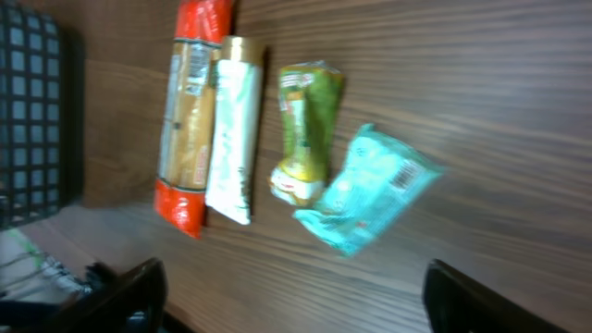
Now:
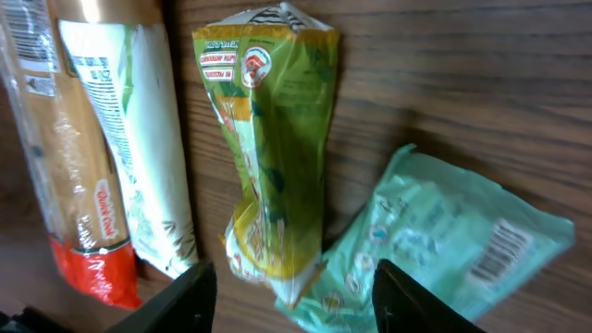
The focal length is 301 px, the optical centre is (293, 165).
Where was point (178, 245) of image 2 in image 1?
[242, 185]
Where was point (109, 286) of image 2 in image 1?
[187, 217]
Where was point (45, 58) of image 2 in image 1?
[201, 77]
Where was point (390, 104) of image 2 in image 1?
[364, 110]
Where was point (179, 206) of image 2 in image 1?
[249, 162]
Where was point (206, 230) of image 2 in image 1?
[257, 185]
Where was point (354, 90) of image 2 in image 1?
[349, 103]
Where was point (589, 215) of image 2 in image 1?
[452, 164]
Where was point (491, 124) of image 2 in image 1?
[408, 120]
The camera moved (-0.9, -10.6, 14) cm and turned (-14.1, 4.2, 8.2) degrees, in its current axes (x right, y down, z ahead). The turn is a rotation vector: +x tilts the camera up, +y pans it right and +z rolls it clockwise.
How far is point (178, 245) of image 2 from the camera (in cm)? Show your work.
Same point in image 1: (242, 185)
Lens distortion: small
Corrected for the turn = (242, 185) rotated by (14.1, -4.2, -8.2) degrees = (216, 119)
Shift in y = 119 - 245 = -126 px
Pixels from centre = 119 - 165 = -46 px
Depth = (focal length × move down - pixels from centre × move ahead) / shift = (301 × (-10.6) - (-46) × 14) / (-126) = (-3190.6 - (-644)) / (-126) = -2546.6 / (-126) = 20.2 cm
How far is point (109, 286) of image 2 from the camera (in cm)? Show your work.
Same point in image 1: (187, 217)
Lens distortion: small
Corrected for the turn = (187, 217) rotated by (14.1, -4.2, -8.2) degrees = (167, 159)
Shift in y = 159 - 286 = -127 px
Pixels from centre = 159 - 165 = -6 px
Depth = (focal length × move down - pixels from centre × move ahead) / shift = (301 × (-10.6) - (-6) × 14) / (-127) = (-3190.6 - (-84)) / (-127) = -3106.6 / (-127) = 24.5 cm
